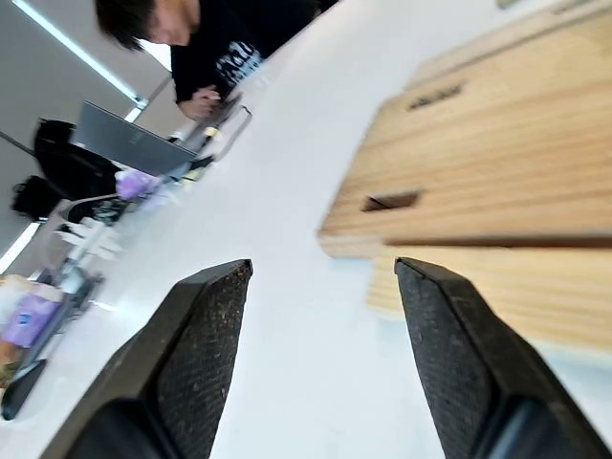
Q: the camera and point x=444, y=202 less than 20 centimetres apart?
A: Yes
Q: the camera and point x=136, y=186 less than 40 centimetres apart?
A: No
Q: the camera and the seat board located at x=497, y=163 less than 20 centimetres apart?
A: Yes
